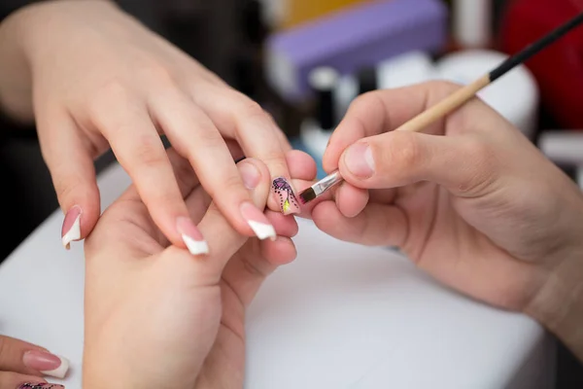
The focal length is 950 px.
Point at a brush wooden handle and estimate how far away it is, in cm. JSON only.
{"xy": [445, 106], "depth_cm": 36.4}
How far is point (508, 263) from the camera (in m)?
0.377
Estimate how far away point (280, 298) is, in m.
0.375
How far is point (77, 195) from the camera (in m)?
0.357
